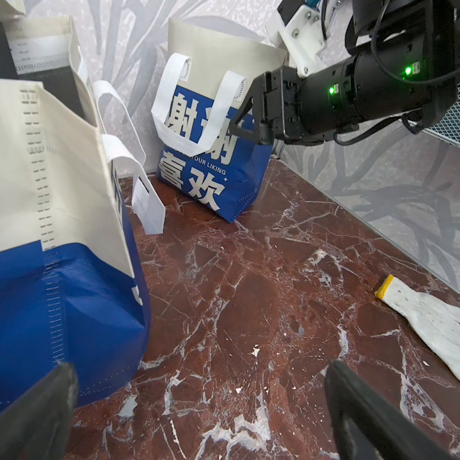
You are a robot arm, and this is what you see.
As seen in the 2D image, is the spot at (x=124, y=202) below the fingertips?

no

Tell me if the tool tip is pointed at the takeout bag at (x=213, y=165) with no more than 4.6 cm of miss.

yes

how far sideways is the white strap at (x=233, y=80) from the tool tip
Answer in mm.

46 mm right

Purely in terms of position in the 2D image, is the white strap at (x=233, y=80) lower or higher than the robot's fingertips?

higher

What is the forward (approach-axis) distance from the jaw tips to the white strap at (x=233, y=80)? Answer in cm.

~33.8 cm

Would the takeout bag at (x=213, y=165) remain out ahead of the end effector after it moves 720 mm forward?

no

